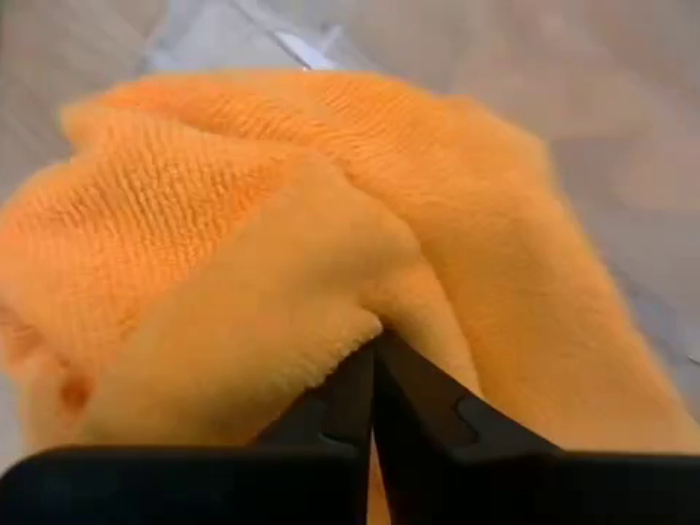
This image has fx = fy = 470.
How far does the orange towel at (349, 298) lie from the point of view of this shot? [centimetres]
9.2 cm
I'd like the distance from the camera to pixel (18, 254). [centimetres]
9.4 cm
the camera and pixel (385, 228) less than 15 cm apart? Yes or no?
Yes
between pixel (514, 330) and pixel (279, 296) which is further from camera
Pixel (514, 330)
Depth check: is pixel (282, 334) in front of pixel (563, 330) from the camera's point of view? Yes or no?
Yes
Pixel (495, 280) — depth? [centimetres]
11.1 cm
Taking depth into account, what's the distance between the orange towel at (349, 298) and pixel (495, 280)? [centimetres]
3.9 cm
